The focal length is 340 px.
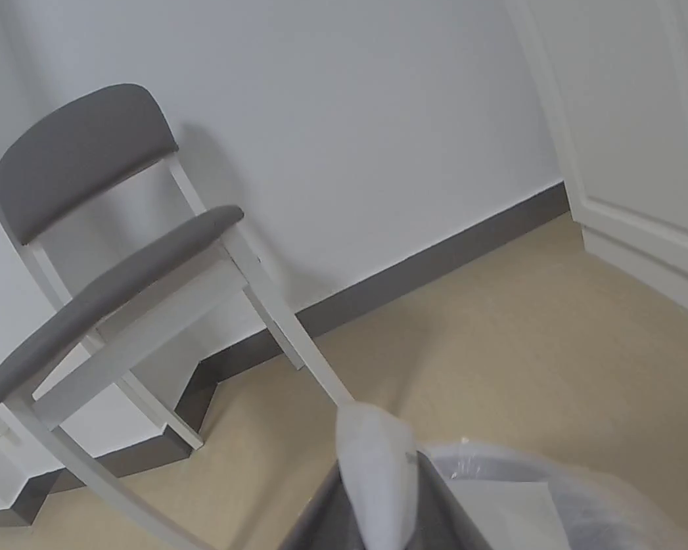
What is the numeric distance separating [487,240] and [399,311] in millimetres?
304

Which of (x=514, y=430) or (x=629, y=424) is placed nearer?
(x=629, y=424)

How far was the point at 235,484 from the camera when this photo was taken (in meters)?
0.598

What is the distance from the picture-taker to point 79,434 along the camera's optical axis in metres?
0.739

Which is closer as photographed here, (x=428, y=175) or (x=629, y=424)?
(x=629, y=424)

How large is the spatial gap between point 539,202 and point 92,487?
1090 mm

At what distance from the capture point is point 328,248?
0.860m

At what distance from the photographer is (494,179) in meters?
0.799

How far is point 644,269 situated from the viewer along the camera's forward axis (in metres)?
0.476

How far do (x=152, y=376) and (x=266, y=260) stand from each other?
1.325ft

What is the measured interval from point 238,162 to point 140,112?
0.248 m

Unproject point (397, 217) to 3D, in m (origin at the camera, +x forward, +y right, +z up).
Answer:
(0.834, 0.133, 0.143)

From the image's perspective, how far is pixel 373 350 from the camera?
0.772 metres

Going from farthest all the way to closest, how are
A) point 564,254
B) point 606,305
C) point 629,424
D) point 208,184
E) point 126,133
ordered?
point 208,184 > point 564,254 > point 126,133 > point 606,305 > point 629,424

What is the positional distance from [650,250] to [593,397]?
26.2 cm

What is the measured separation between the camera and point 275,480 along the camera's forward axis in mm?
562

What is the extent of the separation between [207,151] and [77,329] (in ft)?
1.891

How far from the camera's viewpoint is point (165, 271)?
344 millimetres

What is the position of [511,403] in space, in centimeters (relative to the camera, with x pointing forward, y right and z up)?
(46.6, 25.5, -19.8)

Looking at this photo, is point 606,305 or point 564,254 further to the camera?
point 564,254

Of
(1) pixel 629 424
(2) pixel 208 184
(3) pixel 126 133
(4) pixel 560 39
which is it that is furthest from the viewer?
(2) pixel 208 184

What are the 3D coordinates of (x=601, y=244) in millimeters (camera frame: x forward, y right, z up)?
(587, 532, 64)

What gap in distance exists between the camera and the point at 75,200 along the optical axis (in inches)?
22.65
